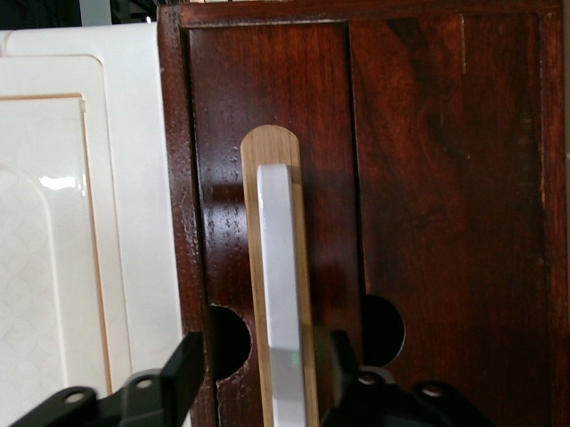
the surface at [212, 152] depth (from camera) = 17.1 centimetres.
est. distance the surface at [246, 72] to the surface at [155, 157] = 6.2 centimetres.
the surface at [246, 72] depth (from camera) = 16.9 centimetres.
